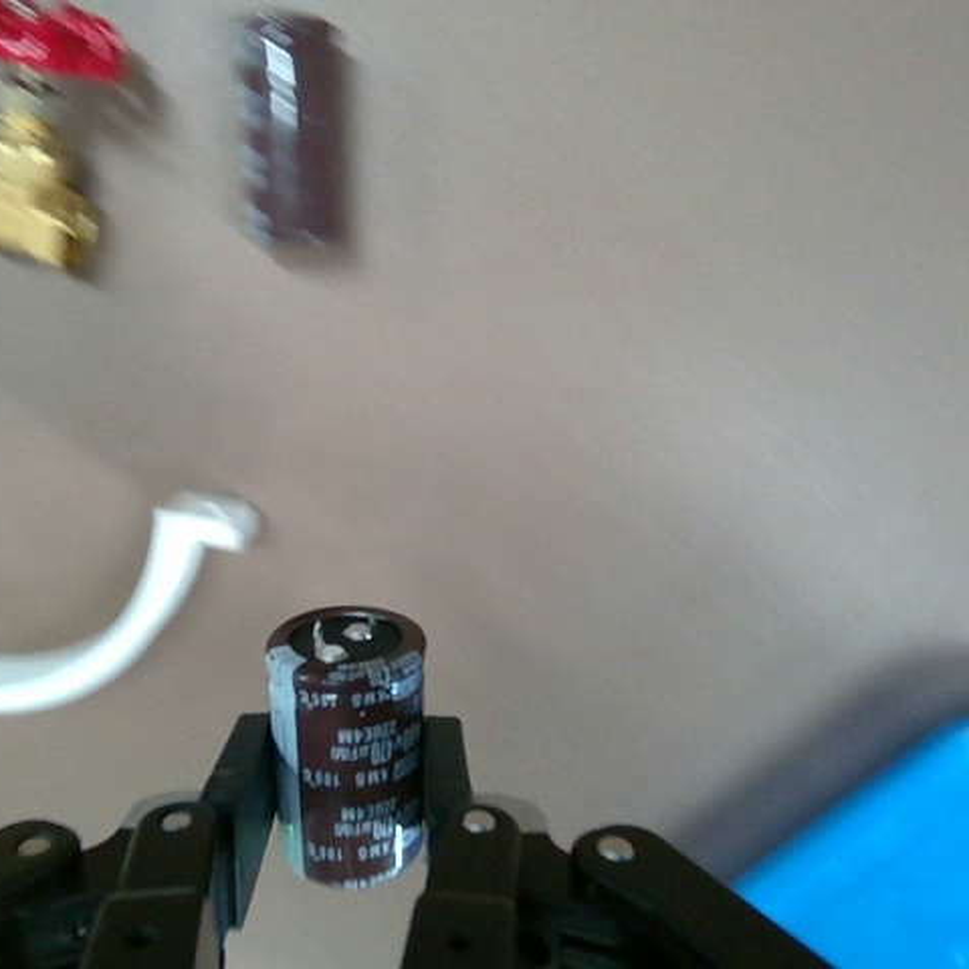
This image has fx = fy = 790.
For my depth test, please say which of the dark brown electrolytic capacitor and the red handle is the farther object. The red handle
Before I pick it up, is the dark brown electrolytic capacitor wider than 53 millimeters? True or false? False
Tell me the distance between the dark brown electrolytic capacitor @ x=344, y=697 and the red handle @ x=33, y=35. 192 millimeters
